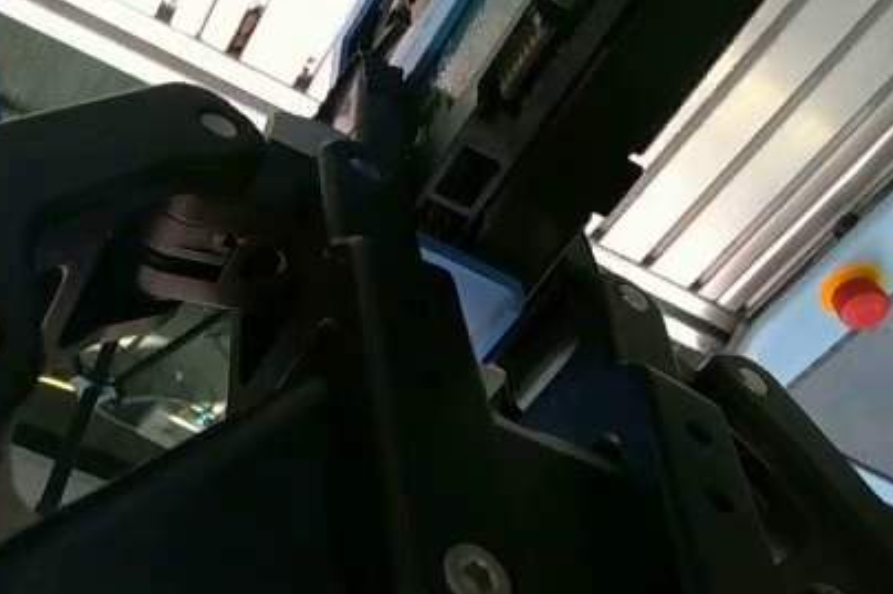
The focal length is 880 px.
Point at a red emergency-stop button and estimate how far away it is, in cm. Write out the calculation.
Position in the image: (863, 305)
Opposite edges: (845, 281), (878, 325)
Apparent span = sqrt((878 - 845)^2 + (325 - 281)^2) = 55 px
Real span: about 3.1 cm
Depth = focal length * real span / apparent span = 880 * 3.1 / 55 = 49.6 cm
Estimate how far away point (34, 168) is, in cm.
8.8
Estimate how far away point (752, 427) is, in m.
0.113
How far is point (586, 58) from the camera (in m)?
0.110
